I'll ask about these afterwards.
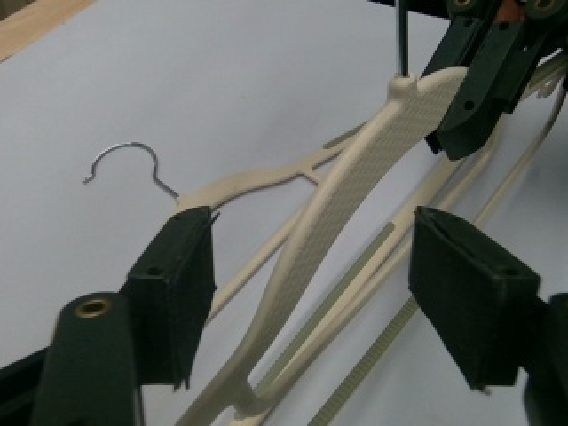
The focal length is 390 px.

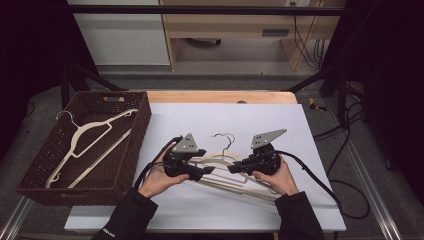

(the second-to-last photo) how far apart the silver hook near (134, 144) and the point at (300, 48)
~18.6cm
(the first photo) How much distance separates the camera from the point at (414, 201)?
~26.9cm
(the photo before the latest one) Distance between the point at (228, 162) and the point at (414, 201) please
~13.6cm
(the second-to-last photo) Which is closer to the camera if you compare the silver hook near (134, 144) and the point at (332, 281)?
the point at (332, 281)
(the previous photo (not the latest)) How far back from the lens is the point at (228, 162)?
~28.5cm
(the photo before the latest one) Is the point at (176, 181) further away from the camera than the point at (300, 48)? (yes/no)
no
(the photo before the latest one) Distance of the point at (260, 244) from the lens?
~24.7cm
